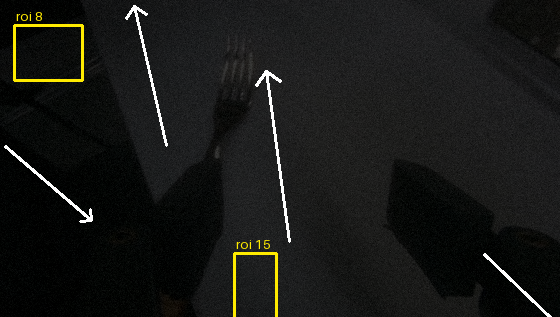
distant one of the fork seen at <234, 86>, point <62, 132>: point <62, 132>
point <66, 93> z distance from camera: 1069 millimeters
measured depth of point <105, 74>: 1077 millimeters
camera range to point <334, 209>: 152 millimeters
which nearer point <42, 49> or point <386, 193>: point <386, 193>
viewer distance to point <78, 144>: 1004 millimeters
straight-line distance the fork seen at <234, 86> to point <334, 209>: 104 millimeters
